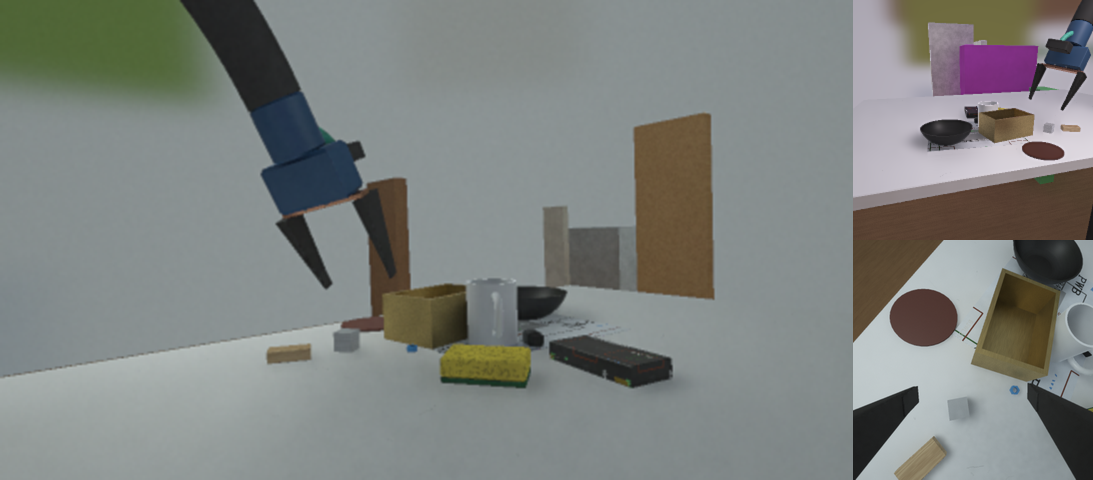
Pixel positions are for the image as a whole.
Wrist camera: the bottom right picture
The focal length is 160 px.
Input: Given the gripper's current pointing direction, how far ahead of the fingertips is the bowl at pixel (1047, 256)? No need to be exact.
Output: 22 cm.
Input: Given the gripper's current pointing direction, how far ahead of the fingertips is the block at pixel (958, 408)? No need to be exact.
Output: 5 cm.
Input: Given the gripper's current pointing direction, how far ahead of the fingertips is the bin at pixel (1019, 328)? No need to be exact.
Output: 13 cm.
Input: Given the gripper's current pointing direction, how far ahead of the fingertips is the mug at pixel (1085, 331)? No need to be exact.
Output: 10 cm.
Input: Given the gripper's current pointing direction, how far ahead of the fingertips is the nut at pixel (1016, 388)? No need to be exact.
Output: 9 cm.
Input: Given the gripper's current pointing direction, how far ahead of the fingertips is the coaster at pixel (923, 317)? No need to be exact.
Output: 11 cm.
